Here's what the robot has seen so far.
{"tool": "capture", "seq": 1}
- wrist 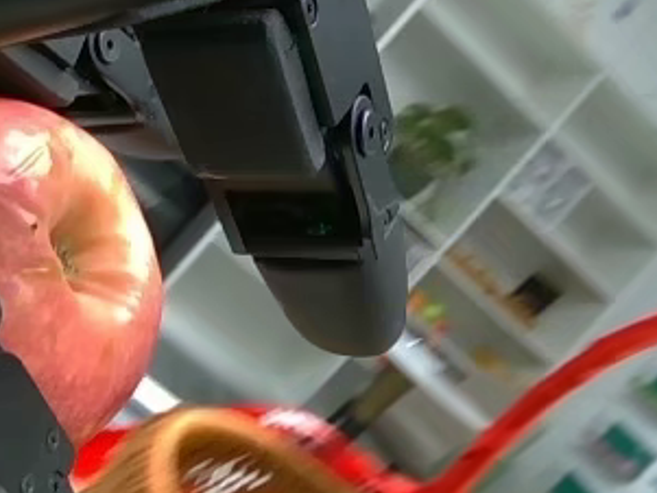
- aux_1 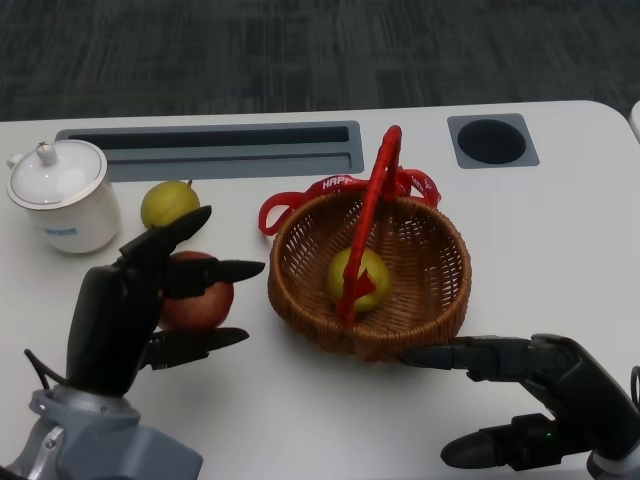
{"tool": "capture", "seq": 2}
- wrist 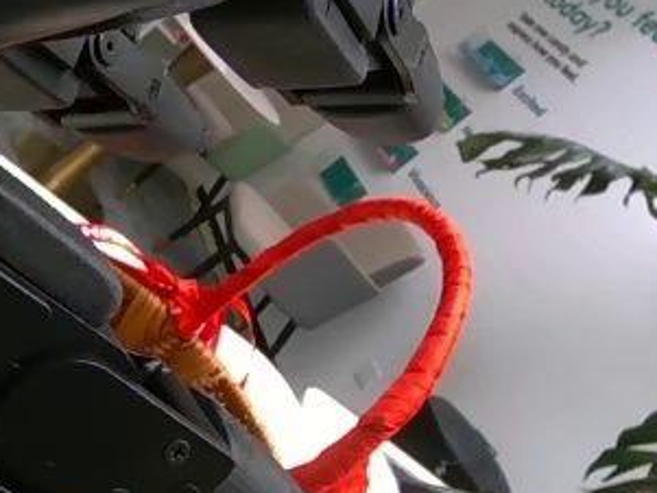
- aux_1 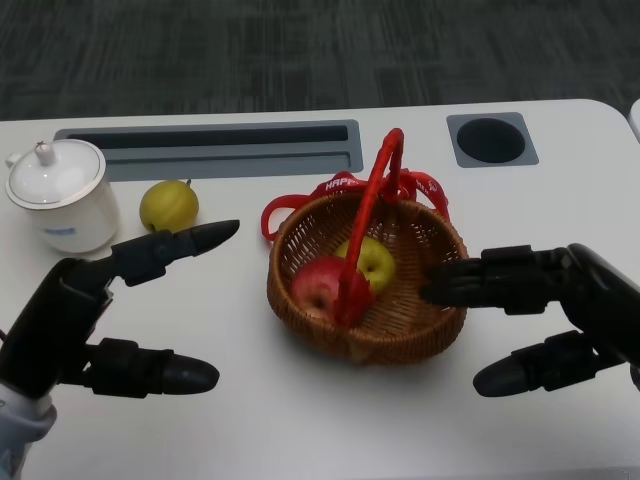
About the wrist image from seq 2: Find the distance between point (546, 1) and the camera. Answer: Point (546, 1) sits about 11.6 ft away.
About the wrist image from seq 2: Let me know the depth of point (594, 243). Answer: Roughly 9.5 ft from the viewpoint.
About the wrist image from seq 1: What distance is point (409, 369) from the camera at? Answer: 8.6 ft.
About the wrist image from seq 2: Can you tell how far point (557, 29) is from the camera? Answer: Roughly 11.3 ft.
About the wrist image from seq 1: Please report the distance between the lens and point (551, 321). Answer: 13.2 ft.
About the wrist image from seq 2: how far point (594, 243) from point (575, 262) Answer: 0.3 ft
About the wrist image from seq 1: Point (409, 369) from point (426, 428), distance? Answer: Around 2.1 ft, point to point.
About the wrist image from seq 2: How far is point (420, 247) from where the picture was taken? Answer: Roughly 10.1 ft.
